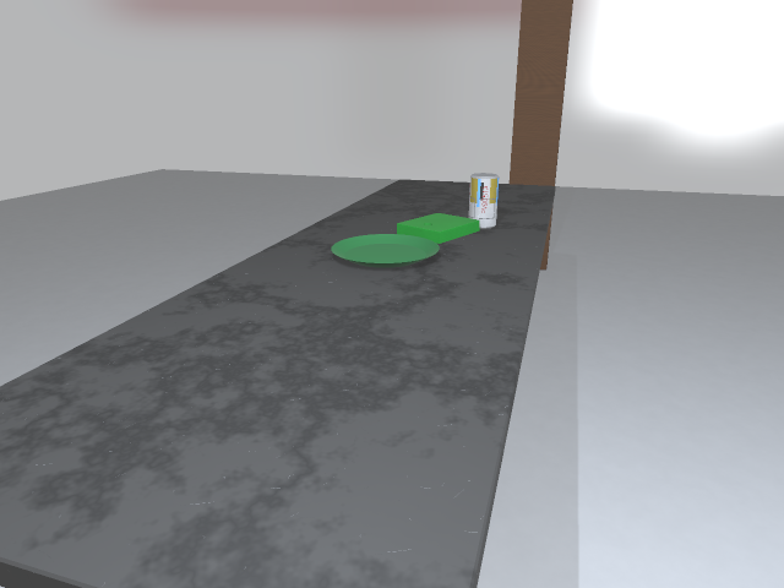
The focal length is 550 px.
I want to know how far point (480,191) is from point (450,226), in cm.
12.4
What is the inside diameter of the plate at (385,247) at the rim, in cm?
20.9
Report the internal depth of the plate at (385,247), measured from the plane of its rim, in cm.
1.4
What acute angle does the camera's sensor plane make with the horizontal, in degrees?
70
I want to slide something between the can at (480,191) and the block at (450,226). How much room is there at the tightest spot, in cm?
1.3
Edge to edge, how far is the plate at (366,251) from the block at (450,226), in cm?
4.1
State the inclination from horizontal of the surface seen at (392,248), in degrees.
2
